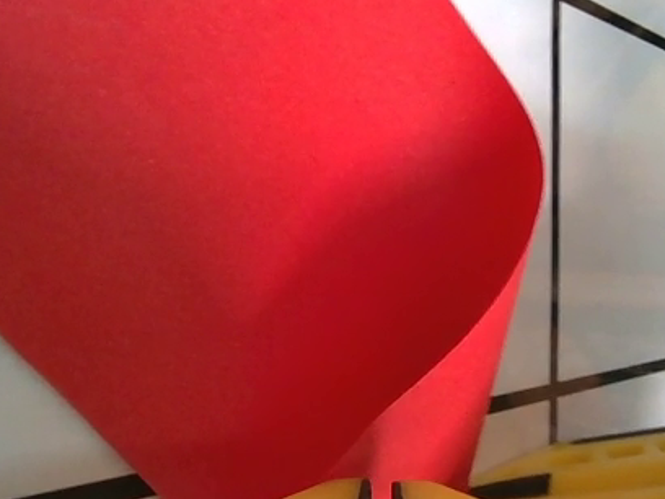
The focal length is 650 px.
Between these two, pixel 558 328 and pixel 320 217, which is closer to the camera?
pixel 320 217

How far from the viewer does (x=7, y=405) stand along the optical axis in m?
0.08

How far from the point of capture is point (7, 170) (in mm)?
84

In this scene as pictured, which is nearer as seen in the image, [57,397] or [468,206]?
[57,397]

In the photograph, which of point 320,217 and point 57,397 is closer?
point 57,397

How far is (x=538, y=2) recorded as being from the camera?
15.5cm

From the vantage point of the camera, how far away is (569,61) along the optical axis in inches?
6.43

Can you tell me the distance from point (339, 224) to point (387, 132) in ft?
0.07

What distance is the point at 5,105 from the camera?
0.276 feet

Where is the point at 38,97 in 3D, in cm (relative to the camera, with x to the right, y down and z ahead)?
(-3.8, -2.0, 8.6)

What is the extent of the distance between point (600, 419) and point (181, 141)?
137mm

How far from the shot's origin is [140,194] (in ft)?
0.31

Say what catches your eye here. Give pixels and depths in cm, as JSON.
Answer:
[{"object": "red paper", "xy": [181, 173], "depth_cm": 9.8}]

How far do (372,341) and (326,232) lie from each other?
0.073 feet

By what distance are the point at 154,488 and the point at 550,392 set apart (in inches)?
3.99

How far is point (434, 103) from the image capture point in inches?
5.02

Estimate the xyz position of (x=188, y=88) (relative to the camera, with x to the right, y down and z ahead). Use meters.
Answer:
(-0.021, -0.024, 0.099)

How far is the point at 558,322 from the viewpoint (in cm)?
15.9
